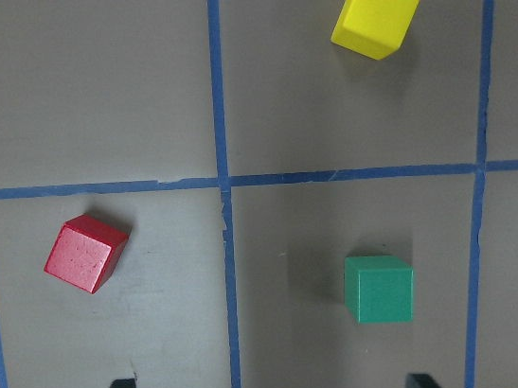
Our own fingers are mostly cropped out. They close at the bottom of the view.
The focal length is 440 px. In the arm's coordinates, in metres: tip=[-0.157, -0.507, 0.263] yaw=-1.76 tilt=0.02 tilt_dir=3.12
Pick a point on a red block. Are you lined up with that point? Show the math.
Red block: pixel (89, 246)
Going straight down, the gripper lands at: (247, 251)
Offset right in the picture ≈ -0.136 m
Offset up in the picture ≈ 0.016 m
Picture right, in the arm's axes = (cos(yaw), sin(yaw)) = (cos(-1.76), sin(-1.76)) = (-0.188, -0.982)
Picture up, in the arm's axes = (-sin(yaw), cos(yaw)) = (0.982, -0.188)
Move = offset right * picture right + offset up * picture up = -0.136 * (-0.188, -0.982) + 0.016 * (0.982, -0.188) = (0.041, 0.131) m
New position = tip + move = (-0.157, -0.507) + (0.041, 0.131) = (-0.116, -0.376) m
Distance to move = sqrt(0.041^2 + 0.131^2) = 0.137 m
Lined up (within 0.02 m)? 0.137 >= 0.02, so no
